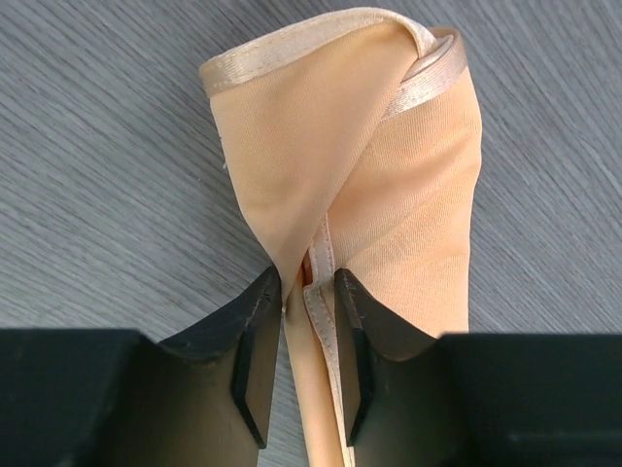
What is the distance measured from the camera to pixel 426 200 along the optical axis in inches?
5.12

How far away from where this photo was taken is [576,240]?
0.584ft

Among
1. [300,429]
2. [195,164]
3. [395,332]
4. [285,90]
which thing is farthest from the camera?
[300,429]

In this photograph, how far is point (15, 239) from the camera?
0.128 meters

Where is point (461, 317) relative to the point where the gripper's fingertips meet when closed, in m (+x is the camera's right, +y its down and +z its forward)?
(0.066, 0.018, 0.011)

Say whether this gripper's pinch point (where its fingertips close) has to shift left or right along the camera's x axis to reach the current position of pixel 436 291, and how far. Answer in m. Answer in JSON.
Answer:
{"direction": "right", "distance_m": 0.051}

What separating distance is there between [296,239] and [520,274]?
11.7cm

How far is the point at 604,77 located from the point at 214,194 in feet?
0.532

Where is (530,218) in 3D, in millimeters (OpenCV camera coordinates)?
(97, -6, 168)

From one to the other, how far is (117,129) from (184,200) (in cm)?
3.1

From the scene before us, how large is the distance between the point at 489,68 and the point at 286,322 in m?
0.123

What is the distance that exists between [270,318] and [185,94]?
3.03 inches

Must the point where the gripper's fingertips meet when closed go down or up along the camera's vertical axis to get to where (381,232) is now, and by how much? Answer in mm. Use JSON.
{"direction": "up", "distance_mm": 18}

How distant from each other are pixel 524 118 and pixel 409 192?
6.6 centimetres

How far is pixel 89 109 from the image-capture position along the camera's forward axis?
12.0cm

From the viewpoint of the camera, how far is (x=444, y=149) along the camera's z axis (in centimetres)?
12.3

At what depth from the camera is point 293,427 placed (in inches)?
7.11

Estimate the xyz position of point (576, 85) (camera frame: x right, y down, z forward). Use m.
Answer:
(0.106, -0.059, 0.152)

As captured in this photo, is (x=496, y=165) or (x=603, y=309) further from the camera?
(x=603, y=309)

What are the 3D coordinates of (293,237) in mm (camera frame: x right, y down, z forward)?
(-6, 2, 126)

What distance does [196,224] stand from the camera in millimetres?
139

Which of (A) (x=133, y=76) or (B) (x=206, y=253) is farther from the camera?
(B) (x=206, y=253)

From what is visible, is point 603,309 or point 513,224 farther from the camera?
point 603,309

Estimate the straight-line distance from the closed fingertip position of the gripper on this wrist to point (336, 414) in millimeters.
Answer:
64

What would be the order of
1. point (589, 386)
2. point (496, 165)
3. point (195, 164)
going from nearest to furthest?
1. point (589, 386)
2. point (195, 164)
3. point (496, 165)

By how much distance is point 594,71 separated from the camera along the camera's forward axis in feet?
0.496

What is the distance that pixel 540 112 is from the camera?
0.499 ft
